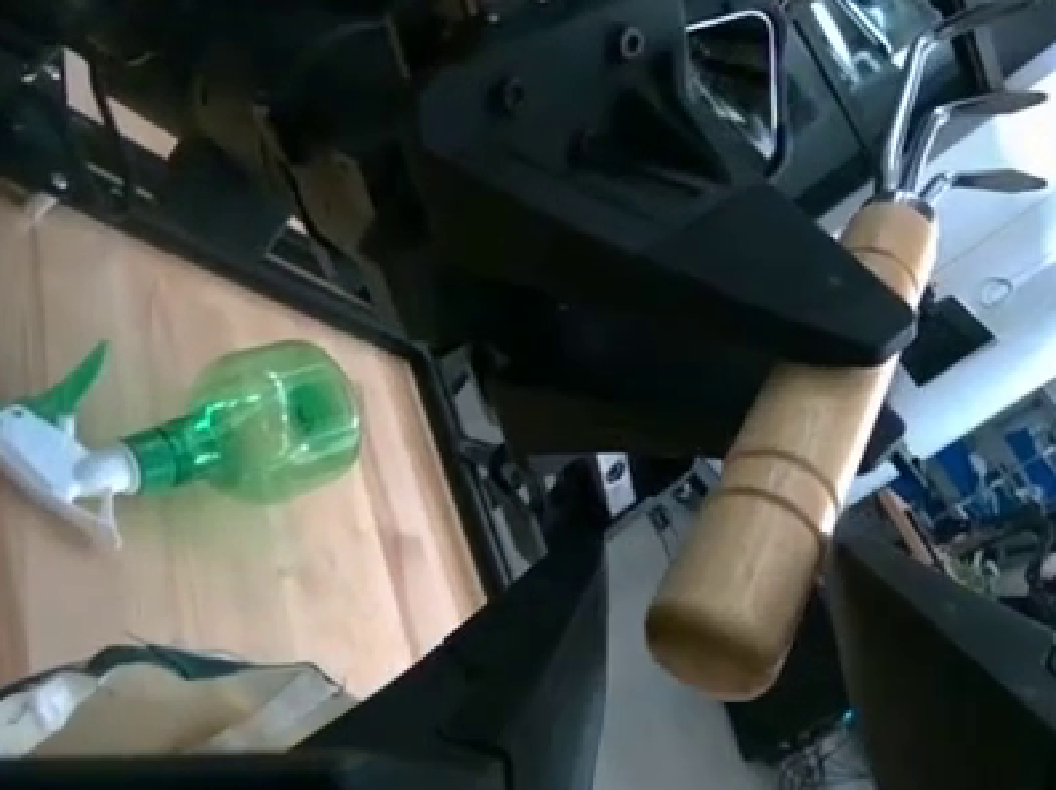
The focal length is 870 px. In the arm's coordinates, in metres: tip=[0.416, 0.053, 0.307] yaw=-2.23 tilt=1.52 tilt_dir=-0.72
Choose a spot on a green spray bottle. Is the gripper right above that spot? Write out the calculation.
Green spray bottle: at (267, 437)
Spot straight below the gripper: (735, 563)
Gap right in the image ≈ -0.040 m
Gap up in the image ≈ 0.327 m
Image right, in the arm's axes = (cos(yaw), sin(yaw)) = (cos(-2.23), sin(-2.23)) = (-0.612, -0.790)
Image up, in the arm's axes = (-sin(yaw), cos(yaw)) = (0.790, -0.612)
Move = gap right × image right + gap up × image up = -0.040 × (-0.612, -0.790) + 0.327 × (0.790, -0.612) = (0.283, -0.169) m
New position = tip + move = (0.416, 0.053) + (0.283, -0.169) = (0.699, -0.116) m
Distance to move = √(0.283² + (-0.169)²) = 0.330 m
Lined up (within 0.02 m)? 0.330 ≥ 0.02, so no
